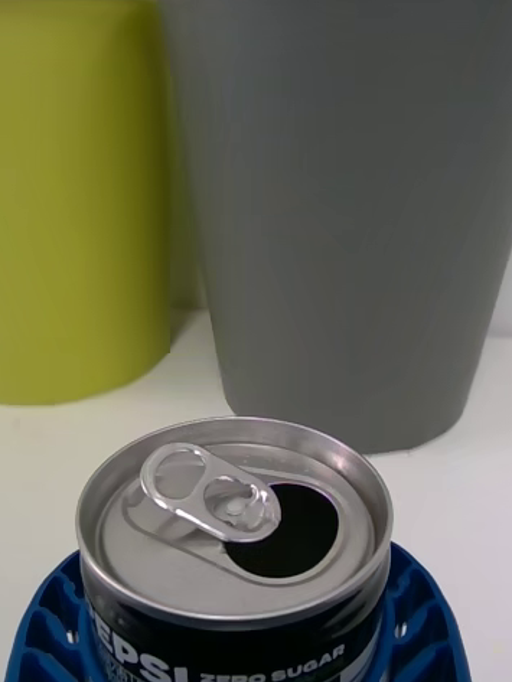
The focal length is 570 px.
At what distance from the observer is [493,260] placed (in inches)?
11.12

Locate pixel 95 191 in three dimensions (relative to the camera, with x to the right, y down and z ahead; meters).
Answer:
(-0.090, -0.084, 0.317)

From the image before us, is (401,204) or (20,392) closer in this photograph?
(401,204)

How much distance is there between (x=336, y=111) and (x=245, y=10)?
49 mm

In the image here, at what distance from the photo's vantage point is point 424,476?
29.9 cm

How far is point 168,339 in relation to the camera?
437 millimetres

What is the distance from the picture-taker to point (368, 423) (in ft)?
0.999

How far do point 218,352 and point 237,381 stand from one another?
0.076ft

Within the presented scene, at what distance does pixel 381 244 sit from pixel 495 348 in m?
0.222

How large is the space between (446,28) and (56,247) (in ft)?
0.734

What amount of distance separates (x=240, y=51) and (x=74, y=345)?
0.210 m

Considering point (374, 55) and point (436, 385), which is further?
point (436, 385)

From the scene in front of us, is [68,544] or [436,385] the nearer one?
[68,544]

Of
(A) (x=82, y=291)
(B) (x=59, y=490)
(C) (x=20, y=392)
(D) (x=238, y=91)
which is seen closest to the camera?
(D) (x=238, y=91)

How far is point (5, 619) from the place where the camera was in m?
0.223

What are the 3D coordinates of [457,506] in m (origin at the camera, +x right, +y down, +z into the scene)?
(0.098, 0.081, 0.277)

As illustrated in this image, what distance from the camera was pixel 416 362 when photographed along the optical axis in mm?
290

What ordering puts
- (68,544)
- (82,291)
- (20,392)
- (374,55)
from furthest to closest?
1. (20,392)
2. (82,291)
3. (68,544)
4. (374,55)

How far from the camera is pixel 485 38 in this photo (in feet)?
0.685

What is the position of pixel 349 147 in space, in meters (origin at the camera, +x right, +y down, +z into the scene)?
(0.037, -0.076, 0.228)

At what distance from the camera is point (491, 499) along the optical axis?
28.2 cm

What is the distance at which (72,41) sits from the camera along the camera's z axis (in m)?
0.271

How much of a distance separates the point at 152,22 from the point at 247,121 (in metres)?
0.112
